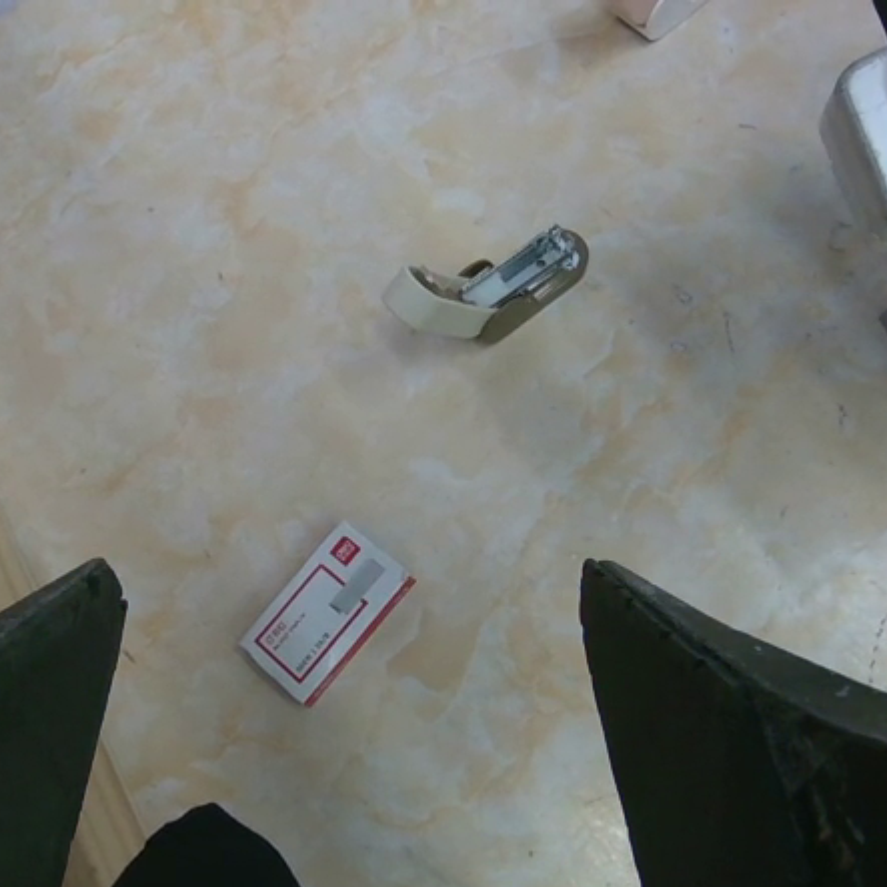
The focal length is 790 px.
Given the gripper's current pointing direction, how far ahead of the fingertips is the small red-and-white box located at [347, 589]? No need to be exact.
0.09 meters

